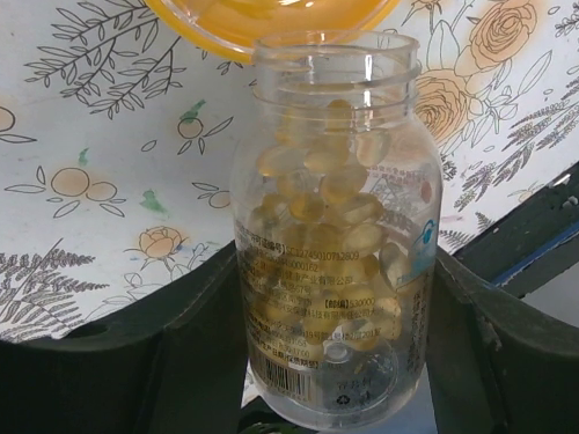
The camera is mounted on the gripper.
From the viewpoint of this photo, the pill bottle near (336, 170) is 9 centimetres away.
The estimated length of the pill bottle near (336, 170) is 10 centimetres.
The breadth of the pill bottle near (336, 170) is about 5 centimetres.
